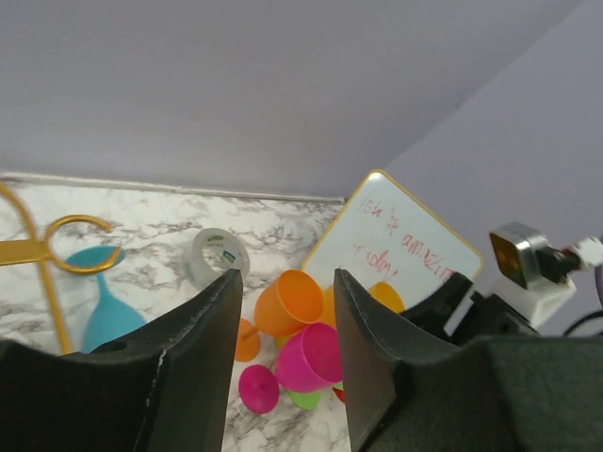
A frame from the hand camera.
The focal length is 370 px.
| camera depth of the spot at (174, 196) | 0.694 m |
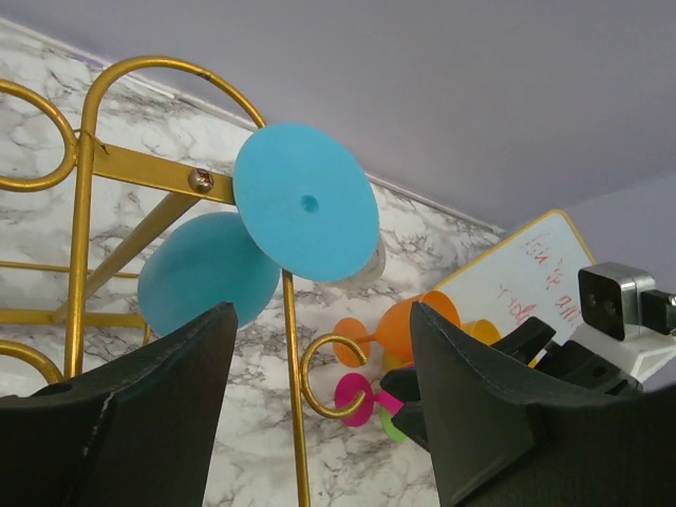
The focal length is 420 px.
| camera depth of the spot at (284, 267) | 0.163 m |
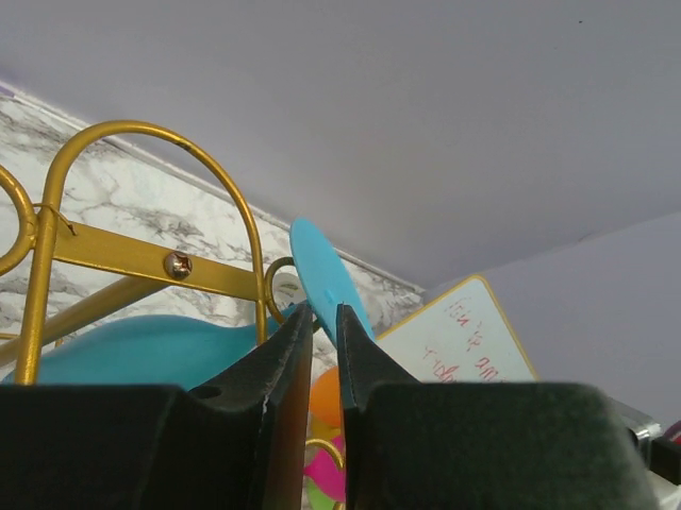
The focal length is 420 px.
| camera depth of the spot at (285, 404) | 0.083 m |
